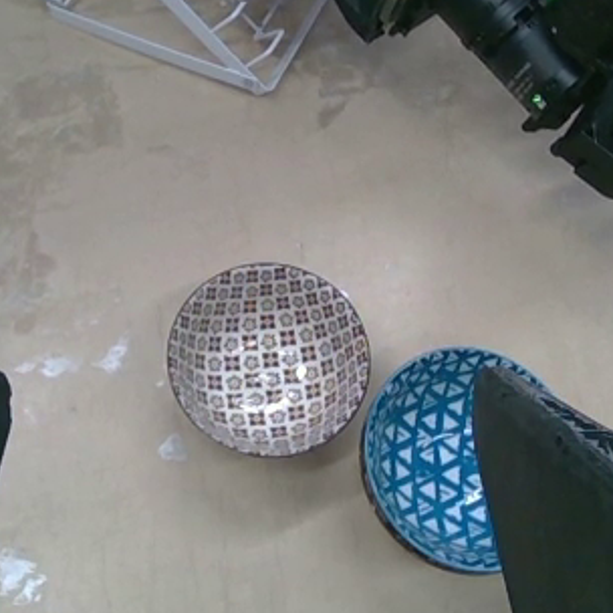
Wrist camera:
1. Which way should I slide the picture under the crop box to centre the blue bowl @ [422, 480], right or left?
left
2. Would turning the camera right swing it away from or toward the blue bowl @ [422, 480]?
toward
